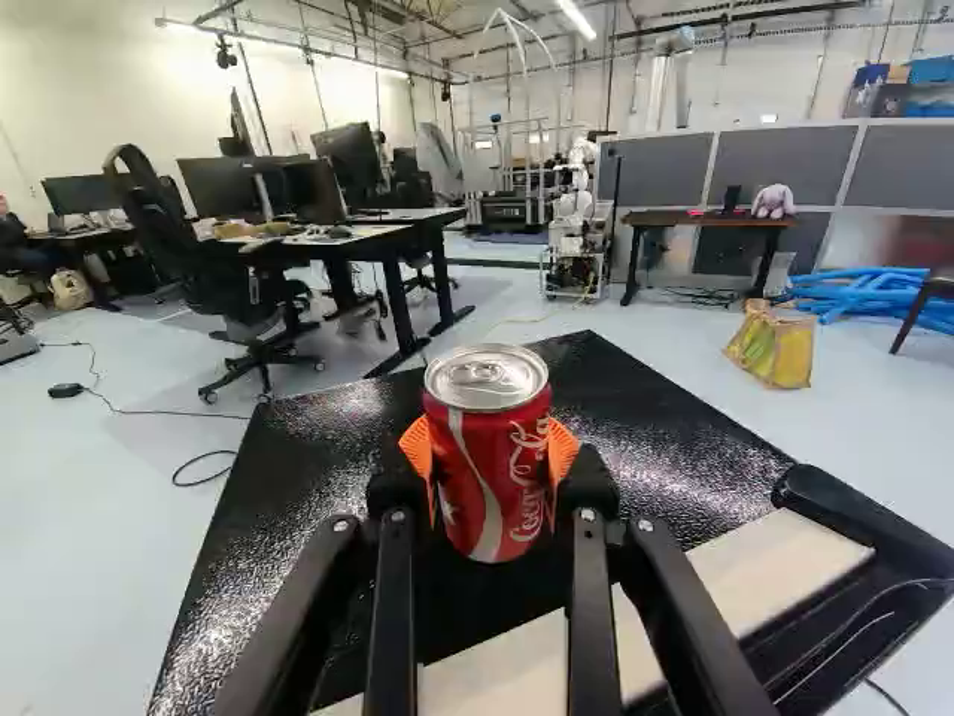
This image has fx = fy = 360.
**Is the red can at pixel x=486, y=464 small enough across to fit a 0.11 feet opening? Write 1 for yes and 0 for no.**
0

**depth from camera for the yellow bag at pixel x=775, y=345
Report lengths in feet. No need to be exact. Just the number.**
6

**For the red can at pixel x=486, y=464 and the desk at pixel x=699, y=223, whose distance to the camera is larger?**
desk

